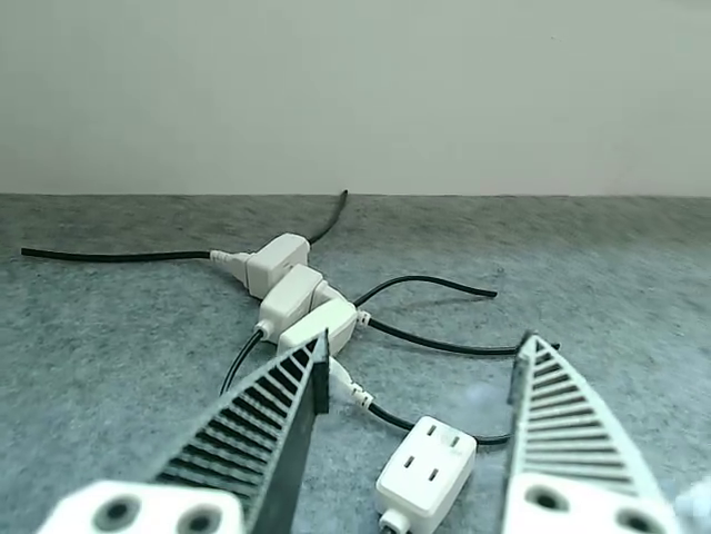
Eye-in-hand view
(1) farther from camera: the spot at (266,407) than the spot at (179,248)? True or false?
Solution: false
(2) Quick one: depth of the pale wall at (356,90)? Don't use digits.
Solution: four hundred thirty-six millimetres
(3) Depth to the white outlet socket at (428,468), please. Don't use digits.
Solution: two hundred twenty-two millimetres
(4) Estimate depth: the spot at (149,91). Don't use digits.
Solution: four hundred millimetres
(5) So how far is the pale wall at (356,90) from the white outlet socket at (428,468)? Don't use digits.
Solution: three hundred twenty-five millimetres
